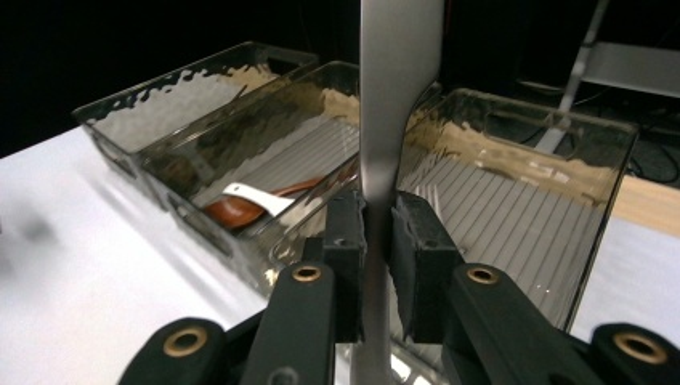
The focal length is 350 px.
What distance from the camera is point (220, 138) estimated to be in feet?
1.190

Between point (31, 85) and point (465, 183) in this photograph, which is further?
point (31, 85)

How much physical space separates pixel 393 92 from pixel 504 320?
0.192 feet

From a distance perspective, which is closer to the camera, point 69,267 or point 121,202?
point 69,267

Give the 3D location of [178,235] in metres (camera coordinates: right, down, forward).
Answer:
(-0.158, 0.042, 0.340)

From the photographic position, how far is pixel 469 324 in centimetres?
6.1

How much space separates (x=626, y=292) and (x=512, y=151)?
0.507 ft

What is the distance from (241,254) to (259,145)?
18.6 cm

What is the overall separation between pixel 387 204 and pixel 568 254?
9.93 inches

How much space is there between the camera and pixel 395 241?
0.094 metres

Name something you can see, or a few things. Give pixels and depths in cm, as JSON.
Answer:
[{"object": "knife", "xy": [393, 97], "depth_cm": 9.0}]

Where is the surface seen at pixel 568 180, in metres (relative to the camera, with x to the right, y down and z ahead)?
(0.214, -0.011, 0.325)

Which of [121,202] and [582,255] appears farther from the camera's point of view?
[121,202]

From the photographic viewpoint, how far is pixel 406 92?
90 mm

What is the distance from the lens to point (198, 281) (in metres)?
0.294

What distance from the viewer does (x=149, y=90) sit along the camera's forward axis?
45.1 cm

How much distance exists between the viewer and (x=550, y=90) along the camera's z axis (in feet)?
5.315

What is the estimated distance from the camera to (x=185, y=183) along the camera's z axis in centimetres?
36.1
